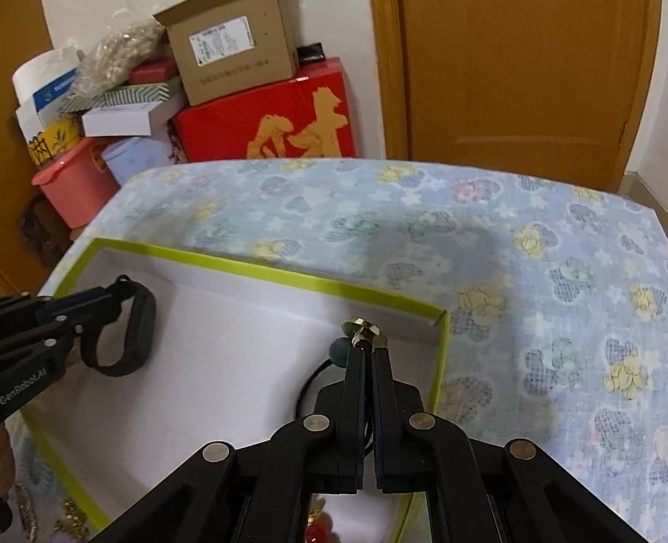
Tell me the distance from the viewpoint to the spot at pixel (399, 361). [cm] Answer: Seen from the camera, the spot at pixel (399, 361) lies at a depth of 14.4 cm.
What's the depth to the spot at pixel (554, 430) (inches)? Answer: The spot at pixel (554, 430) is at a depth of 4.2 in.
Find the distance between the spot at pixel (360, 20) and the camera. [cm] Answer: Looking through the camera, the spot at pixel (360, 20) is about 59.6 cm away.
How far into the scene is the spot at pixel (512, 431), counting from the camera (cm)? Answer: The range from the camera to the spot at pixel (512, 431) is 11.2 cm.
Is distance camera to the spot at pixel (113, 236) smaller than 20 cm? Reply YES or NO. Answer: NO
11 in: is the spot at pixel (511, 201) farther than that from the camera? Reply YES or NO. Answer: NO
